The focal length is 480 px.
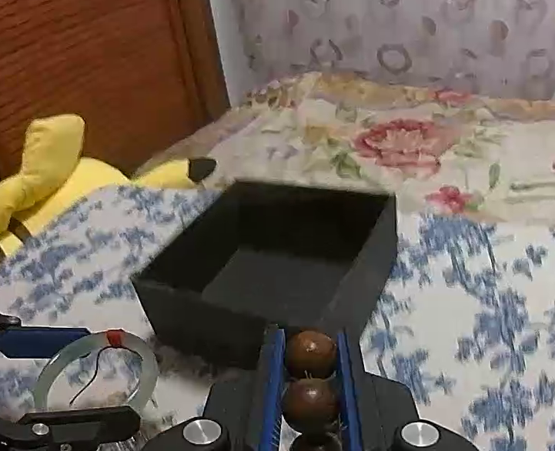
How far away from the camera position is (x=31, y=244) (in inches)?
18.18

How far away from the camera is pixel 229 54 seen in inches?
93.68

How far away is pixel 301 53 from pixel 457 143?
1342mm

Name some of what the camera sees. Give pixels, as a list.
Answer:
- dark wooden bead bracelet [313,422]

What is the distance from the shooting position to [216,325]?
0.26 metres

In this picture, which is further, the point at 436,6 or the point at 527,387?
the point at 436,6

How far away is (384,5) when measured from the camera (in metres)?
1.91

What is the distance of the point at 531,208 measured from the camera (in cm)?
81.7

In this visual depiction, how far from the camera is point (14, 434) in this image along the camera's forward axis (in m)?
0.15

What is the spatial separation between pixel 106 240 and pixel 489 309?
342 mm

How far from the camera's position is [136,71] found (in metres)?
1.21

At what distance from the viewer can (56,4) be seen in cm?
92.6

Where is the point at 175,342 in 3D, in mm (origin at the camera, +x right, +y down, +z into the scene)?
(-66, 75, 297)

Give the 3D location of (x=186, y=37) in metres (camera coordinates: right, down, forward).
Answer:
(-0.287, -0.579, 1.371)

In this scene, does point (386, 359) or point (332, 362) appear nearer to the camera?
point (332, 362)

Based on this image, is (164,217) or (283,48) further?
(283,48)

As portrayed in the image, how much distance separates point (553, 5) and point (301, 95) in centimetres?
118.6

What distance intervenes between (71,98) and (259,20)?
1.45 m
